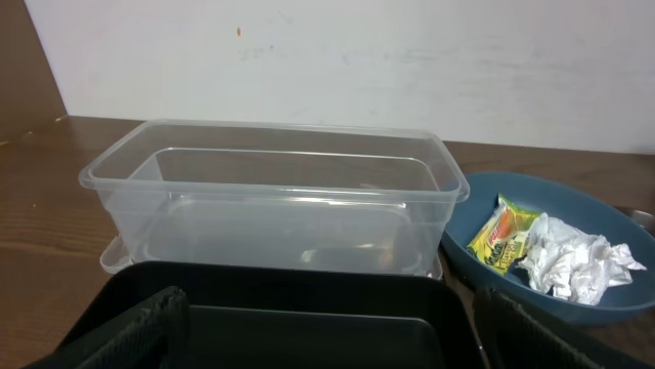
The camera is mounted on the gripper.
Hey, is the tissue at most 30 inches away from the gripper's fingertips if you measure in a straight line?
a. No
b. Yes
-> b
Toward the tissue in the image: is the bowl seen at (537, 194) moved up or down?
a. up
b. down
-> b
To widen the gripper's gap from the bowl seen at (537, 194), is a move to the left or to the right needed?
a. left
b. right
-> a
